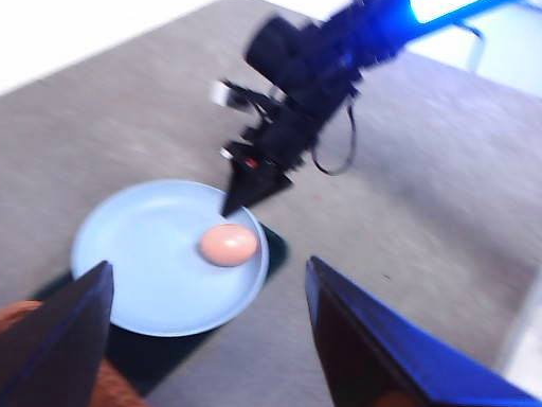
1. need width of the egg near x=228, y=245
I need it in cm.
6.8 cm.
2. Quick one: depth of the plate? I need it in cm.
60.0 cm.
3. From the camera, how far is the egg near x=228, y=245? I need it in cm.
54.9 cm.
